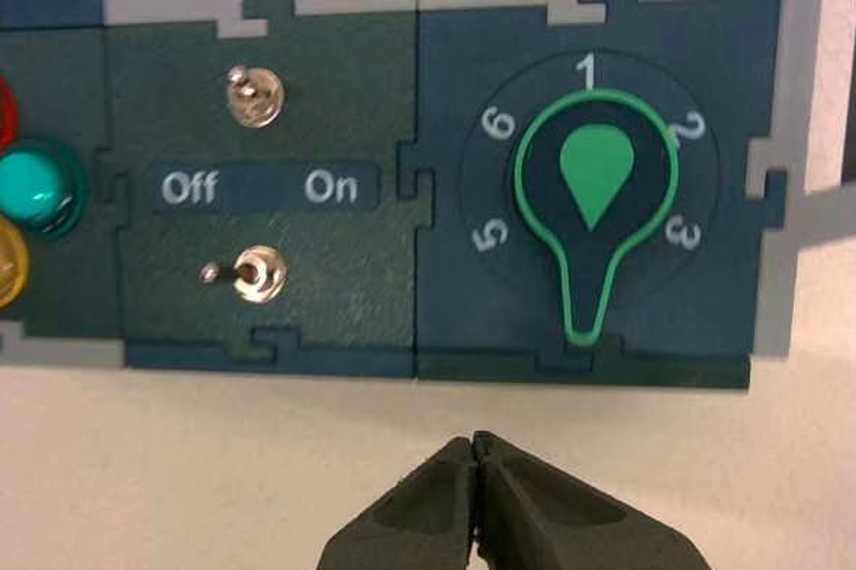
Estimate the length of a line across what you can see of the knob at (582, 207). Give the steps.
Real size ≈ 3.8 cm
Opposite edges: (512, 168), (644, 241)
Size in the image = √((644 − 512)² + (241 − 168)²) = 151 px
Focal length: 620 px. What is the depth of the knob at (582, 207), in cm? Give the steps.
Distance = focal length × real size / size in the image = 620 × 3.8 / 151 = 15.6 cm
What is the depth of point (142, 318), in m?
0.200
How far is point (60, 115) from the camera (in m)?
0.194
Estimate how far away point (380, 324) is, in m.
0.189
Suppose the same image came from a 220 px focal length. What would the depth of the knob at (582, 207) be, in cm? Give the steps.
Distance = focal length × real size / size in the image = 220 × 3.8 / 151 = 5.5 cm
